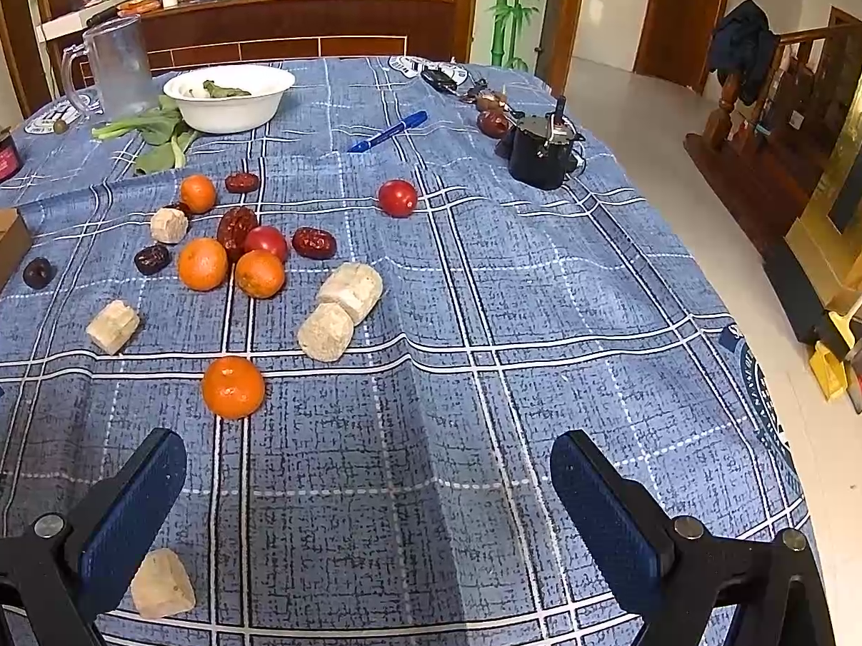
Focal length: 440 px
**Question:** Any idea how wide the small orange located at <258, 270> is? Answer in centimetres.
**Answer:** The small orange located at <258, 270>: about 3.3 centimetres.

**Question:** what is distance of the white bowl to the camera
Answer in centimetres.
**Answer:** Depth: 42.1 centimetres.

